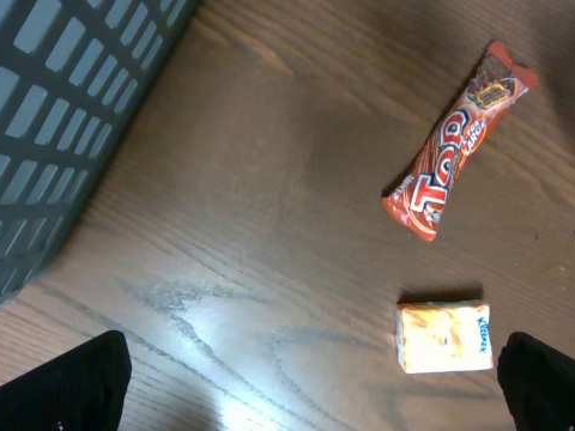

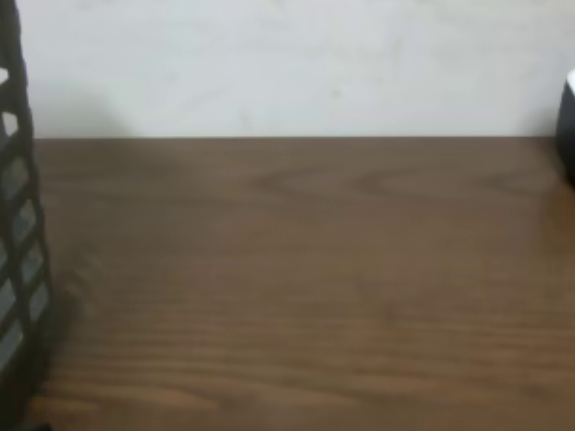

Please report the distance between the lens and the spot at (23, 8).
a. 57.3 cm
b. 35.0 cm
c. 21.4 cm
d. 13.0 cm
a.
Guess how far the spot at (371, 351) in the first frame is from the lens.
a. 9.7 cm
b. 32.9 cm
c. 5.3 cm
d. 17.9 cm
b.
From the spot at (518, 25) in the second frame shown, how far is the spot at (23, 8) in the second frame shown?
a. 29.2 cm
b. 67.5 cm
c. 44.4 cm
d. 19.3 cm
c.
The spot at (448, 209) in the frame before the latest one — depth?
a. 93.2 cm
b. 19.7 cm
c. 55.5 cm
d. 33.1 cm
d.
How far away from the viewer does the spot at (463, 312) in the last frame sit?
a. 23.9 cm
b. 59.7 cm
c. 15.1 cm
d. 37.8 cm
d.
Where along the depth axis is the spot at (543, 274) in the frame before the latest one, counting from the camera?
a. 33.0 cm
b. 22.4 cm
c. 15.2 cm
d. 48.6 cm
a.
